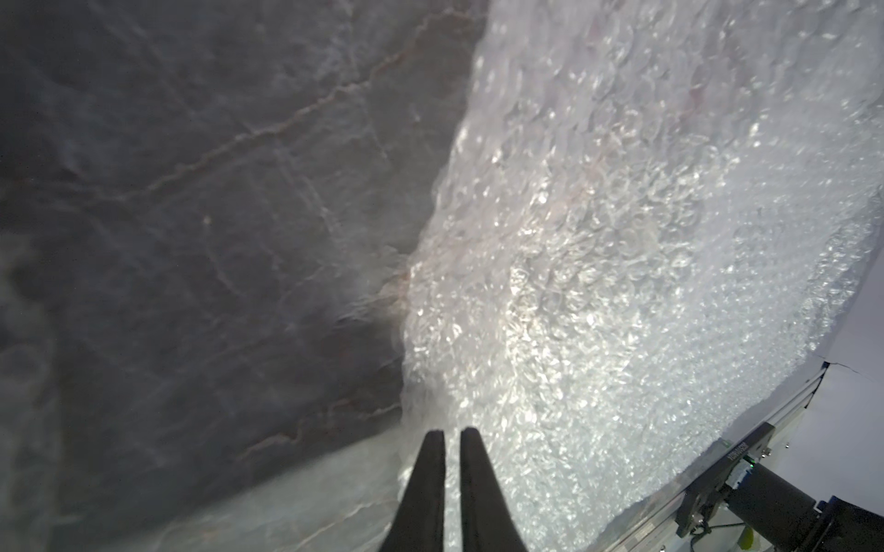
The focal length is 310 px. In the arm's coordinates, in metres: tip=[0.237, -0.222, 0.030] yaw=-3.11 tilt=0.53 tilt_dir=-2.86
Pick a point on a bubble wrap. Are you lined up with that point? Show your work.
Bubble wrap: pixel (649, 234)
Spot straight below the gripper: (425, 417)
Offset right in the image ≈ 0.087 m
Offset up in the image ≈ 0.052 m
Image right, in the arm's axes = (cos(yaw), sin(yaw)) = (cos(-3.11), sin(-3.11)) = (-1.000, -0.032)
Image up, in the arm's axes = (-sin(yaw), cos(yaw)) = (0.032, -1.000)
Move = offset right × image right + offset up × image up = 0.087 × (-1.000, -0.032) + 0.052 × (0.032, -1.000) = (-0.085, -0.055) m
Target = tip + move = (0.237, -0.222) + (-0.085, -0.055) = (0.152, -0.277) m
Distance to move = √((-0.085)² + (-0.055)²) = 0.101 m
Lined up (within 0.02 m)? 0.101 ≥ 0.02, so no
